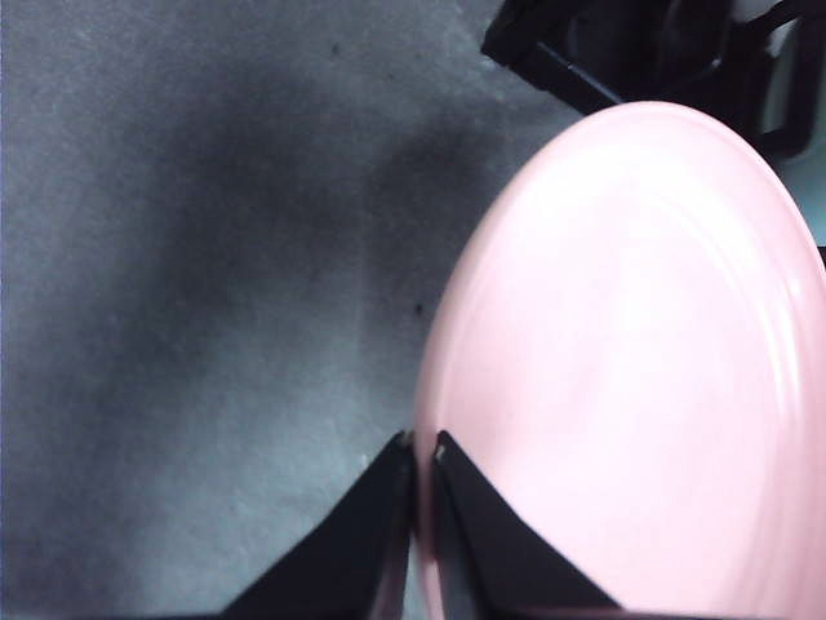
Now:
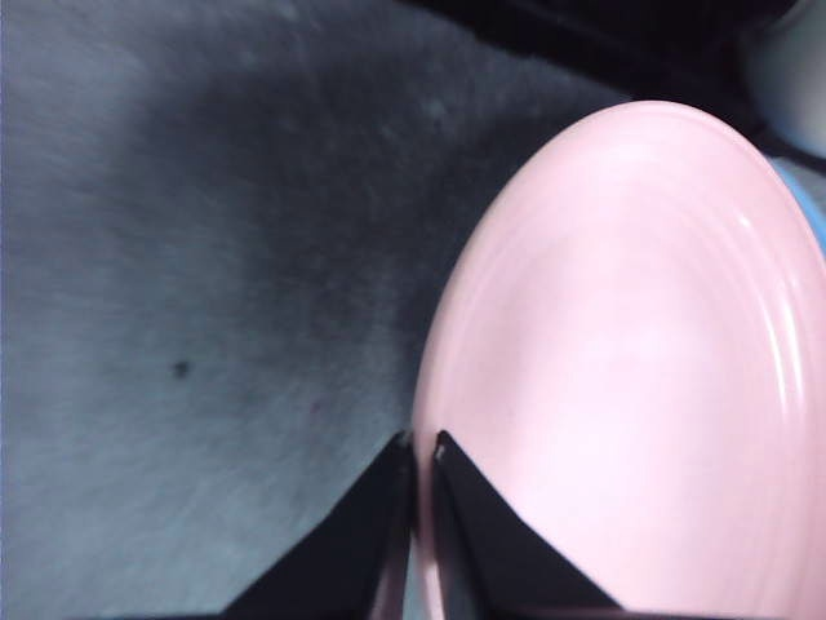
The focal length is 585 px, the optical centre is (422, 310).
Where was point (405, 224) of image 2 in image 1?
hidden
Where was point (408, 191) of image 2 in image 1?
hidden
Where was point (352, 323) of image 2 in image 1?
hidden
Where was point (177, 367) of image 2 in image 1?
[416, 308]
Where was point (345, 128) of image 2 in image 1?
hidden
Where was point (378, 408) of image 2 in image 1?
hidden
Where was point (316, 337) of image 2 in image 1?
hidden
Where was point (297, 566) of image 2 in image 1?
on the gripper
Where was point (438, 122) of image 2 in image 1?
hidden
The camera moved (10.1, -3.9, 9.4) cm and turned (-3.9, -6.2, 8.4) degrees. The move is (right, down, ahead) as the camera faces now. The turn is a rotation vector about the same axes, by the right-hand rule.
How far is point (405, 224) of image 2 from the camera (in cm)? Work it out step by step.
Match in image 1: hidden, so can't triangulate
Depth by eye ~ 21.1 cm
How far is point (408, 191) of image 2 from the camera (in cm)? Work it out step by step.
Match in image 1: hidden, so can't triangulate
Depth by eye ~ 21.2 cm
